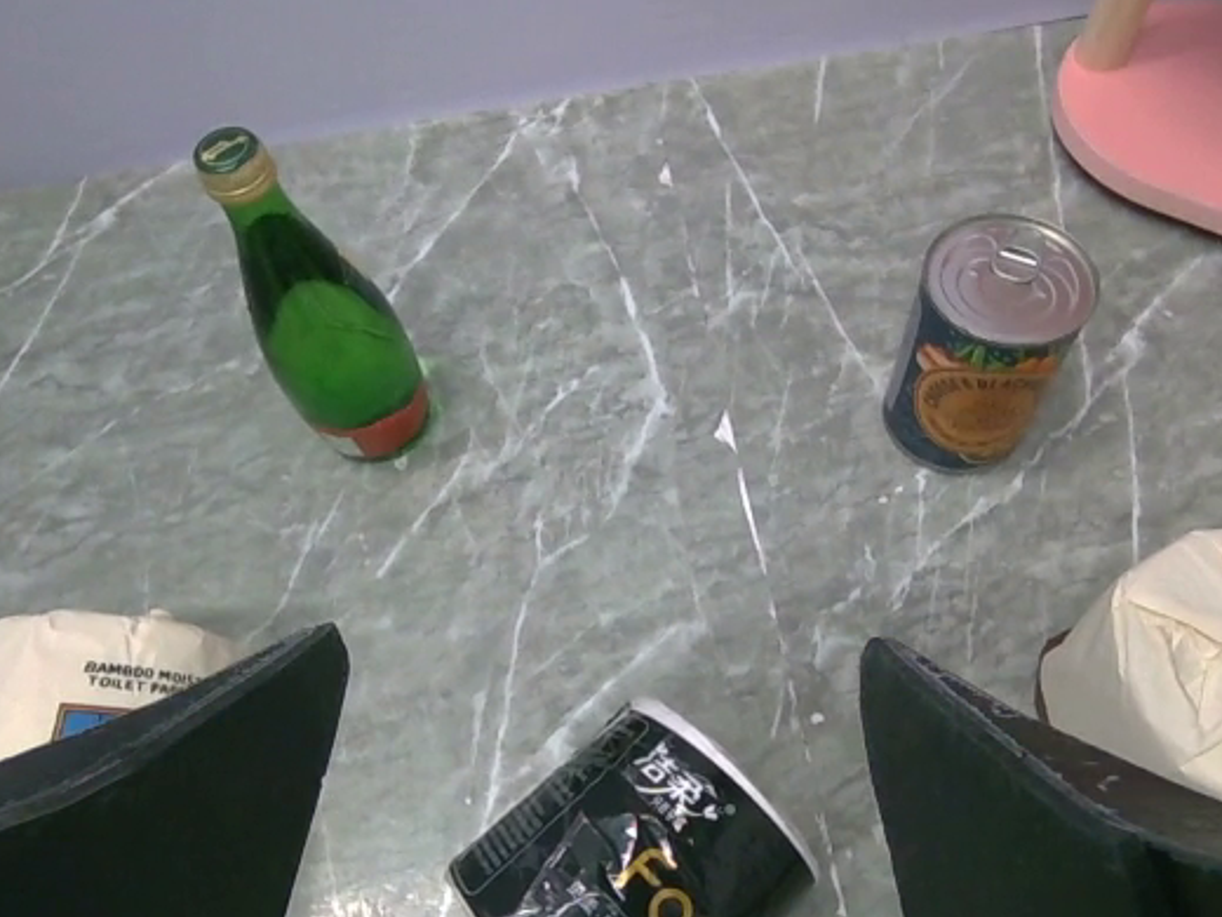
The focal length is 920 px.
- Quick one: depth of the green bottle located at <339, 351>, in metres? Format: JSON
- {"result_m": 0.427}
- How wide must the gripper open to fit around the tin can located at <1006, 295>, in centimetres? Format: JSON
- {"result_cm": 6.7}
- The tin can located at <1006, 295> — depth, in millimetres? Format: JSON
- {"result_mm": 394}
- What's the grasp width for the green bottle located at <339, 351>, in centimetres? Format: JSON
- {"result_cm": 5.2}
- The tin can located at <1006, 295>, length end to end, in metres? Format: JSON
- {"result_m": 0.123}
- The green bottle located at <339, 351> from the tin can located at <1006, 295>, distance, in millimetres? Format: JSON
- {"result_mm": 300}
